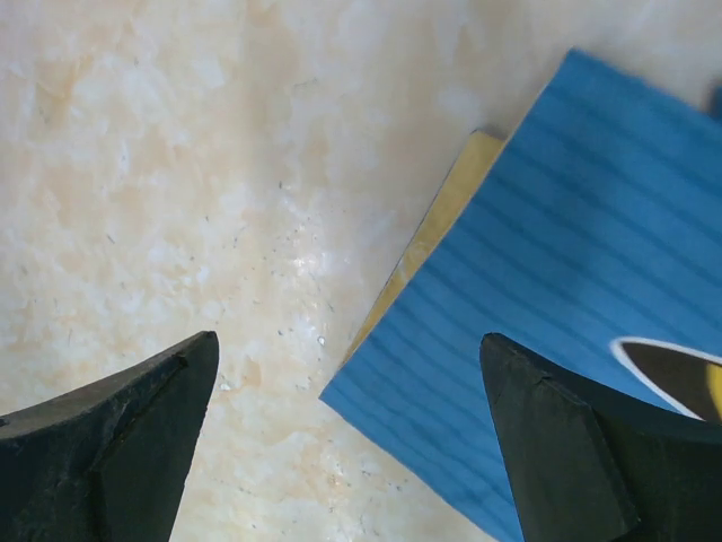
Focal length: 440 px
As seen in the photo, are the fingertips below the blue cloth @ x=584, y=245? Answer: yes
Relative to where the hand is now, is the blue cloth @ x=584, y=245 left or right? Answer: right
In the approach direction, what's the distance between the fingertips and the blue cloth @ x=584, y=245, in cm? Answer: 3.5
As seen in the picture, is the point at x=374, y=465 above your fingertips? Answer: no
